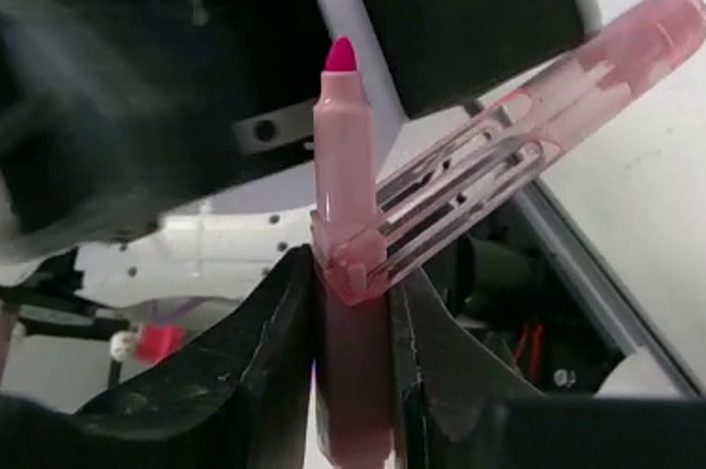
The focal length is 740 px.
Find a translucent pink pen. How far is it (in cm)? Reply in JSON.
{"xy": [498, 152], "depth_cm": 12.3}
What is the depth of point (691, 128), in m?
0.43
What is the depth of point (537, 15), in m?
0.12
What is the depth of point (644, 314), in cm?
42.8
